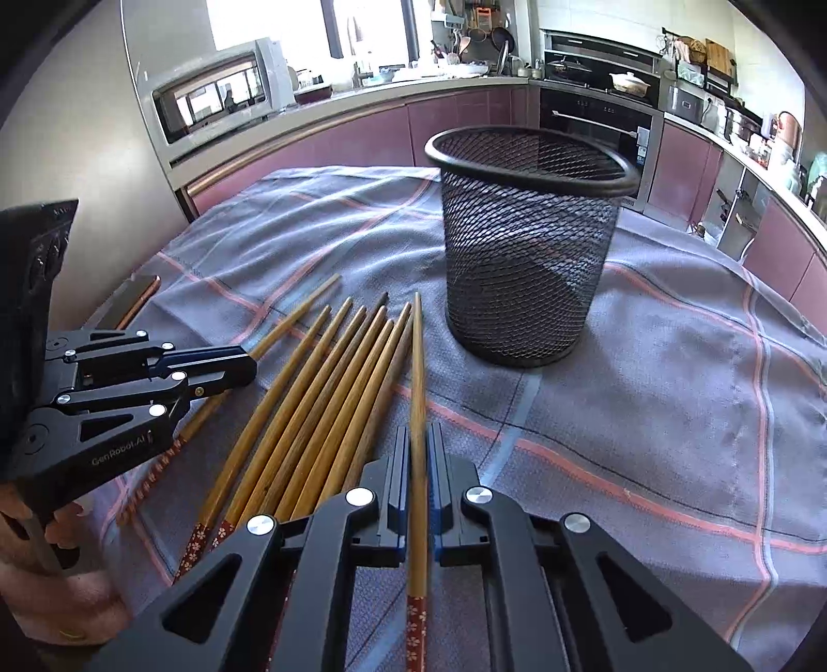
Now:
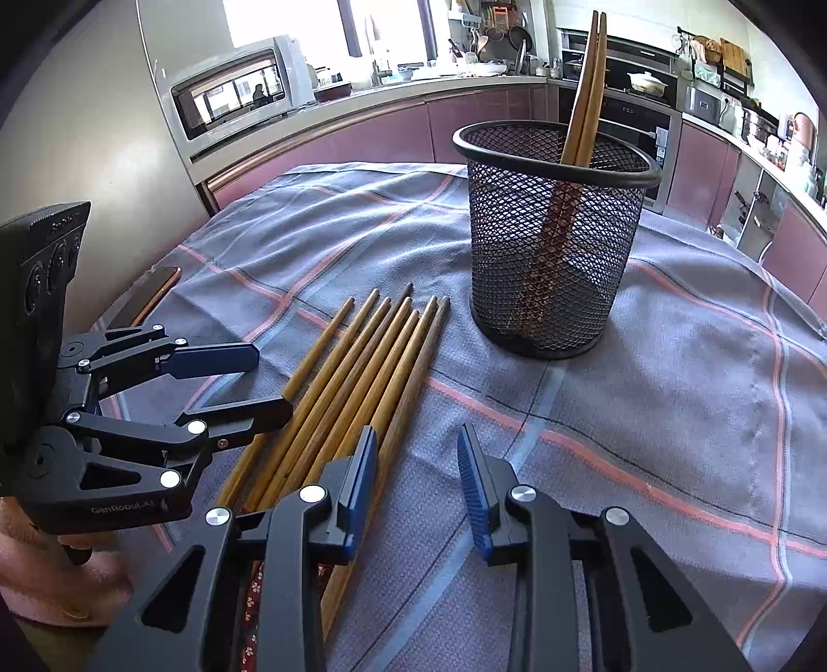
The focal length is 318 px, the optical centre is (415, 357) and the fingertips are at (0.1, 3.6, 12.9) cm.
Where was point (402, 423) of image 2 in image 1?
[373, 432]
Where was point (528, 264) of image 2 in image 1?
[503, 273]
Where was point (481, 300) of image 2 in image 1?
[456, 309]
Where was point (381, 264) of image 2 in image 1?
[356, 273]
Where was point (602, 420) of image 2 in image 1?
[578, 428]
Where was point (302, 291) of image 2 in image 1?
[279, 301]
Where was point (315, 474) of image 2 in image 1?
[294, 487]
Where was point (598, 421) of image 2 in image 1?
[575, 429]
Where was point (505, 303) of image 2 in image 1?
[479, 312]
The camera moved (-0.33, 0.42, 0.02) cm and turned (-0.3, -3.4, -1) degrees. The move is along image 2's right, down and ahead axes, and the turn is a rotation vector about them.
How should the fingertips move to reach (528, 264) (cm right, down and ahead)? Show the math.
Match in image 1: (503, 273)
Lens distortion: small
Without the rotation = (503, 273) rotated by (0.3, 3.4, 1) degrees = (525, 271)
Shift in y = 271 - 264 = 7 px, too small to triangulate
Depth by eye ~ 11.9 cm
Right of the camera ~ 4.6 cm
Down from the camera ~ -3.8 cm
Offset = (right, down, depth) - fingertips = (4.6, -3.8, 11.9) - (0.1, 3.6, 12.9) = (4.5, -7.4, -1.0) cm
Would closing now pinch that exact spot? no
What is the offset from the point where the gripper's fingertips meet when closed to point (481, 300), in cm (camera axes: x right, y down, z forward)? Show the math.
Match in image 1: (456, 309)
Lens distortion: small
Without the rotation = (456, 309) rotated by (0.3, 3.4, 1) degrees = (476, 308)
Shift in y = 308 - 300 = 8 px, too small to triangulate
Depth by eye ~ 15.9 cm
Right of the camera = (x - centre x) * depth / focal length = (481 - 415) * 15.9 / 318 = 3.3 cm
Down from the camera = (y - centre y) * depth / focal length = (300 - 357) * 15.9 / 318 = -2.9 cm
Offset = (right, down, depth) - fingertips = (3.3, -2.9, 15.9) - (0.1, 3.6, 12.9) = (3.2, -6.5, 3.0) cm
Would closing now pinch that exact spot? no
